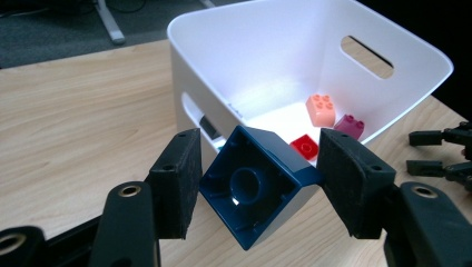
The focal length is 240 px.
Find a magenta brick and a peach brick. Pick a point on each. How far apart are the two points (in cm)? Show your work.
Magenta brick: pixel (350, 125), depth ≈ 33.3 cm
Peach brick: pixel (322, 109), depth ≈ 35.7 cm
Offset across the image ≈ 3.8 cm
Depth offset = 35.7 - 33.3 = 2.4 cm
Total distance = √(offset across the image² + depth offset²) = √(3.8² + 2.4²) = 4.5 cm
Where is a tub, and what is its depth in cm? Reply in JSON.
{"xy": [223, 57], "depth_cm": 28.2}
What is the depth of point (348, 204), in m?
0.08
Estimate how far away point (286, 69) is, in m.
0.38
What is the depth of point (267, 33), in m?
0.30
